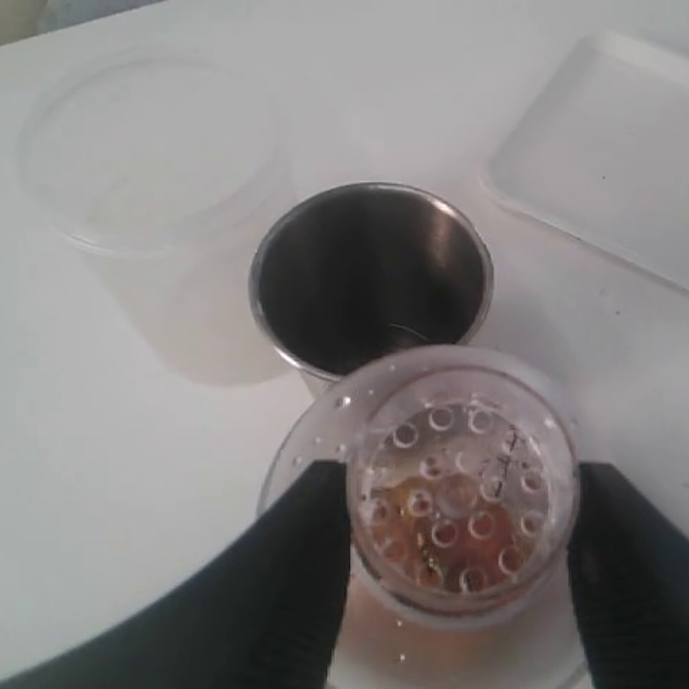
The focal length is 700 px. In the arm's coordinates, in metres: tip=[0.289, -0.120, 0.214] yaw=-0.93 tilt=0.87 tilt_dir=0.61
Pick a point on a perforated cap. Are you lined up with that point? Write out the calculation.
Perforated cap: pixel (460, 490)
Spot straight below the gripper: (430, 627)
Error right in the image ≈ -0.001 m
Error up in the image ≈ -0.002 m
Image right, in the arm's axes = (cos(yaw), sin(yaw)) = (cos(-0.93), sin(-0.93)) = (0.598, -0.802)
Image up, in the arm's axes = (-sin(yaw), cos(yaw)) = (0.802, 0.598)
Move = error right · image right + error up · image up = -0.001 · (0.598, -0.802) + (-0.002) · (0.802, 0.598) = (-0.002, 0.000) m
Target = tip + move = (0.289, -0.120) + (-0.002, 0.000) = (0.287, -0.120) m
Distance to move = √((-0.002)² + 0.000²) = 0.002 m
Lined up (within 0.02 m)? 0.002 < 0.02, so yes
